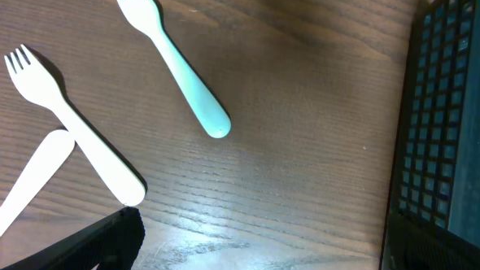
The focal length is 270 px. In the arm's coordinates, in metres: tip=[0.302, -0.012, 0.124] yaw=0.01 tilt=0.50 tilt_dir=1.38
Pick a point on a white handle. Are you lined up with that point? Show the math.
White handle: at (53, 151)
Going straight down, the gripper lands at: (244, 173)
Gap right in the picture ≈ -0.157 m
Gap up in the picture ≈ 0.018 m
Picture right, in the arm's axes = (cos(yaw), sin(yaw)) = (cos(0.01), sin(0.01)) = (1.000, 0.010)
Picture up, in the arm's axes = (-sin(yaw), cos(yaw)) = (-0.010, 1.000)
Move = gap right × picture right + gap up × picture up = -0.157 × (1.000, 0.010) + 0.018 × (-0.010, 1.000) = (-0.157, 0.016) m
New position = tip + move = (0.302, -0.012) + (-0.157, 0.016) = (0.145, 0.004) m
Distance to move = √((-0.157)² + 0.016²) = 0.158 m
Lined up (within 0.02 m)? 0.158 ≥ 0.02, so no
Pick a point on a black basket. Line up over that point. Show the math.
Black basket: at (456, 180)
Going straight down, the gripper lands at: (244, 173)
Gap right in the picture ≈ 0.127 m
Gap up in the picture ≈ 0.005 m, ignoring height (the point only appears below the landing spot because of the viewpoint)
Picture right, in the arm's axes = (cos(yaw), sin(yaw)) = (cos(0.01), sin(0.01)) = (1.000, 0.010)
Picture up, in the arm's axes = (-sin(yaw), cos(yaw)) = (-0.010, 1.000)
Move = gap right × picture right + gap up × picture up = 0.127 × (1.000, 0.010) + 0.005 × (-0.010, 1.000) = (0.127, 0.006) m
New position = tip + move = (0.302, -0.012) + (0.127, 0.006) = (0.429, -0.006) m
Distance to move = √(0.127² + 0.006²) = 0.127 m
Lined up before moving (within 0.02 m)? 0.127 ≥ 0.02, so no
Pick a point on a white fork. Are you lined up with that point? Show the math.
White fork: at (35, 83)
Going straight down, the gripper lands at: (244, 173)
Gap right in the picture ≈ -0.168 m
Gap up in the picture ≈ 0.073 m
Picture right, in the arm's axes = (cos(yaw), sin(yaw)) = (cos(0.01), sin(0.01)) = (1.000, 0.010)
Picture up, in the arm's axes = (-sin(yaw), cos(yaw)) = (-0.010, 1.000)
Move = gap right × picture right + gap up × picture up = -0.168 × (1.000, 0.010) + 0.073 × (-0.010, 1.000) = (-0.169, 0.071) m
New position = tip + move = (0.302, -0.012) + (-0.169, 0.071) = (0.133, 0.059) m
Distance to move = √((-0.169)² + 0.071²) = 0.183 m
Lined up (within 0.02 m)? 0.183 ≥ 0.02, so no
